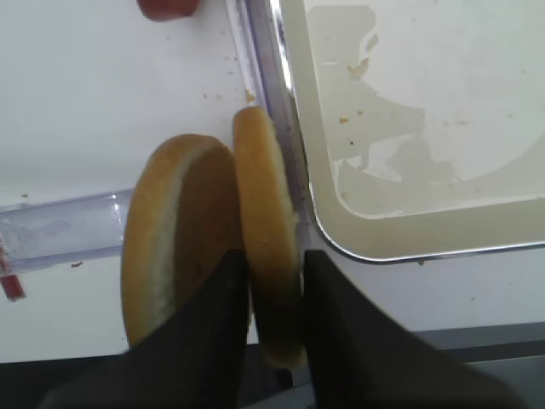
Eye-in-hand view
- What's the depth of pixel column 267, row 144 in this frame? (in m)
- 0.119 m
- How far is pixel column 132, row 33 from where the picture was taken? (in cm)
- 18.7 cm
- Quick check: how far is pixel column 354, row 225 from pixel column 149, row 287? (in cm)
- 11.2 cm
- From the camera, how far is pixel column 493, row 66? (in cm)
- 17.3 cm
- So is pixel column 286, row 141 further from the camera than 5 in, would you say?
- Yes
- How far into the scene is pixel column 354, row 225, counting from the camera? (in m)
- 0.199 m
